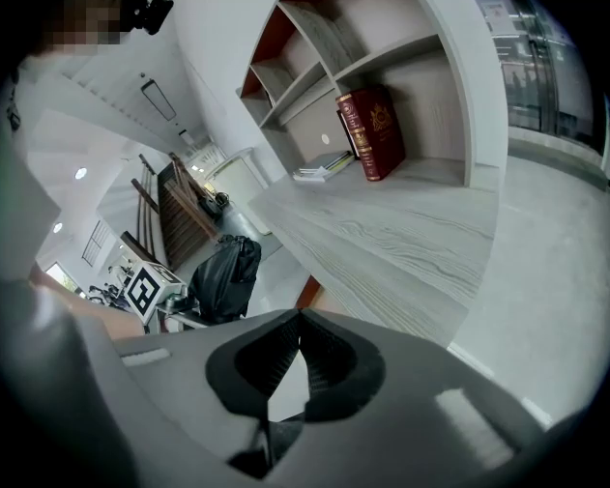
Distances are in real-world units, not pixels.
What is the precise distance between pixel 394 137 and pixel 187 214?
388.2 cm

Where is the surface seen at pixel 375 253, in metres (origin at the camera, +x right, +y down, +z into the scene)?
(0.108, 0.015, 0.211)

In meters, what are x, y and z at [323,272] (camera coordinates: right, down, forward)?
(0.031, 0.047, 0.240)

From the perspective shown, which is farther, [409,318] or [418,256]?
[418,256]

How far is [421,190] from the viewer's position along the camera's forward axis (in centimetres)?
24.2

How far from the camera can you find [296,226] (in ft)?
1.266

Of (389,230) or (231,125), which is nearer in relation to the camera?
(389,230)

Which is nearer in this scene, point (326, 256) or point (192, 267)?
point (326, 256)

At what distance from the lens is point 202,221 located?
2.298m

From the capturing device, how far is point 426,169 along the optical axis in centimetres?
27.5

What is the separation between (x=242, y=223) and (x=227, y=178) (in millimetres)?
1163

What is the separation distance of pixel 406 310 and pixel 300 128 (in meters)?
0.877

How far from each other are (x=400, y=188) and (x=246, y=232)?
5.945 ft

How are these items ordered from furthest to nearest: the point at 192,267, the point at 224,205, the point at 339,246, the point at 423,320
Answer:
1. the point at 224,205
2. the point at 192,267
3. the point at 339,246
4. the point at 423,320

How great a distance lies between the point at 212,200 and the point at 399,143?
14.651ft

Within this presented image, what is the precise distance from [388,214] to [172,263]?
3.775 meters

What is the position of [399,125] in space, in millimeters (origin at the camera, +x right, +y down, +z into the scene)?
(276, -342, 304)

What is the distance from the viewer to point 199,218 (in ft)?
7.380

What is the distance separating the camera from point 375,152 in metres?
0.299

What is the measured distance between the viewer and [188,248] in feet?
8.231

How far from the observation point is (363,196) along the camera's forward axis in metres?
0.327

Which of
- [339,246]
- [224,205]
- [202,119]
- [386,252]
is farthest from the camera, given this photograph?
[224,205]

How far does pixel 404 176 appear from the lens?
0.994 ft
